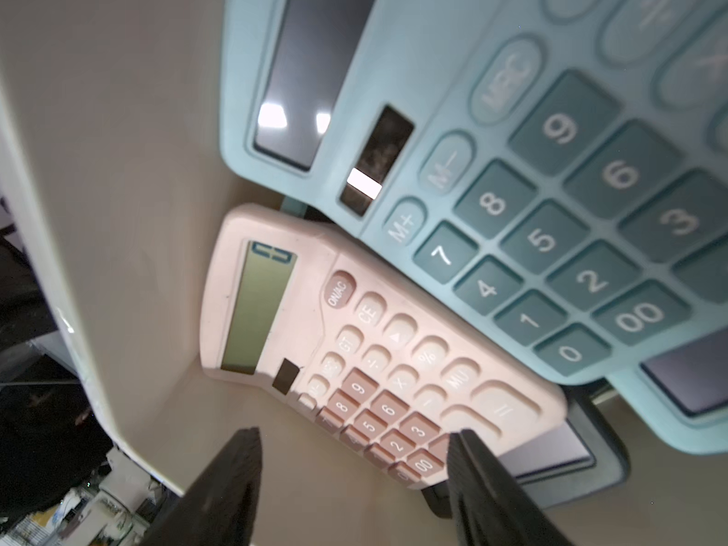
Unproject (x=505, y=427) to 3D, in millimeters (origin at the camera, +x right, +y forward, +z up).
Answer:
(57, 126, -58)

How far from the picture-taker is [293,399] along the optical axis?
174 mm

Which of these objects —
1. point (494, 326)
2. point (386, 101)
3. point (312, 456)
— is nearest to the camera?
point (386, 101)

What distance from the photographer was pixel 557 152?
0.075 meters

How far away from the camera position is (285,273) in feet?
0.405

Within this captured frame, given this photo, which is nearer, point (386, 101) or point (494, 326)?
point (386, 101)

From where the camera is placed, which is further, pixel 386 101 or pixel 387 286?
pixel 387 286

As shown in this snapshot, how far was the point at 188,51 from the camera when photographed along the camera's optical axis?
75 millimetres

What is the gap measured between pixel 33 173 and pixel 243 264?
0.066 m

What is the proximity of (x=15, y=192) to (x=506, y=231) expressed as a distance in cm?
11.7

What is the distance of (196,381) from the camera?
0.170 metres

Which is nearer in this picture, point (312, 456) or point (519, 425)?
point (519, 425)

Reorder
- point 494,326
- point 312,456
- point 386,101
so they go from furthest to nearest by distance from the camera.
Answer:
point 312,456, point 494,326, point 386,101

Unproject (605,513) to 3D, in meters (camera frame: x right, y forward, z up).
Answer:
(0.130, 0.168, -0.121)

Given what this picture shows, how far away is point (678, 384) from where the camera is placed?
97mm

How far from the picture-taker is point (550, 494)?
5.44 inches

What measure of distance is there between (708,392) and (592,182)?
0.247 feet

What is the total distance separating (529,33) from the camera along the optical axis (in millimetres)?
65

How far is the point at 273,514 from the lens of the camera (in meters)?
0.155

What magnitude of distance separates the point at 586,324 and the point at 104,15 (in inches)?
5.31

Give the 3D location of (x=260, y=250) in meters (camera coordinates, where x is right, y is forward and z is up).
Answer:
(-0.040, 0.117, 0.008)

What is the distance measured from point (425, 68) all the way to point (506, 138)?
2.5 centimetres

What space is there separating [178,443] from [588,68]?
207 mm
